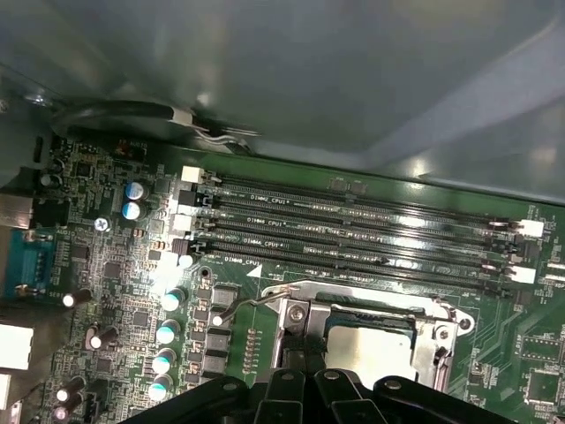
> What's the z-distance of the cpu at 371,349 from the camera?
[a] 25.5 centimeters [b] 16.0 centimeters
b
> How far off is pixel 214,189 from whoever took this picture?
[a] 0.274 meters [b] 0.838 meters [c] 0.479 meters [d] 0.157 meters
d
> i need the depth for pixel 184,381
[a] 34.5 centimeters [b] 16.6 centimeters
b
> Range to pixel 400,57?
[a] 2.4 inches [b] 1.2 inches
a
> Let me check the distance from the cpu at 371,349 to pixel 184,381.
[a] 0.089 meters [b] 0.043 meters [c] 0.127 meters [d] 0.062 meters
a
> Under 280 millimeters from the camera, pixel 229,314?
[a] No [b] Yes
b
